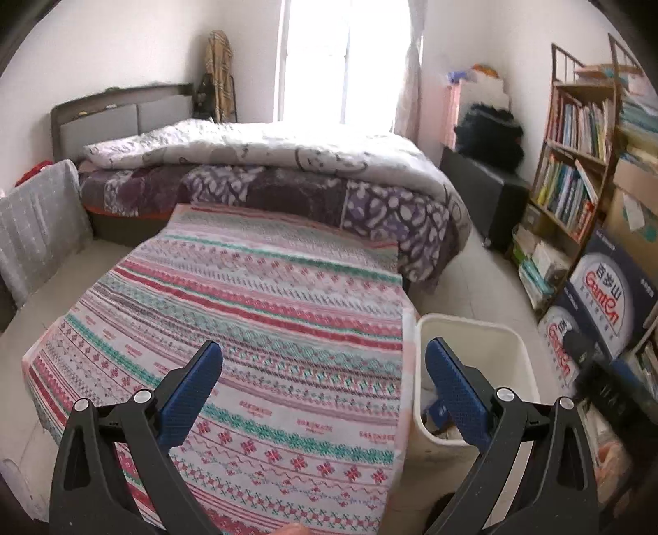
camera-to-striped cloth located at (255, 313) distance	37.8 centimeters
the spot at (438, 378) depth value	9.6 centimeters
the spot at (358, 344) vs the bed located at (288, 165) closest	the spot at (358, 344)
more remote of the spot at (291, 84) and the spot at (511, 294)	the spot at (291, 84)
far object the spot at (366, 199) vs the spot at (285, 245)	the spot at (366, 199)
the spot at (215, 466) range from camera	19.1 centimeters
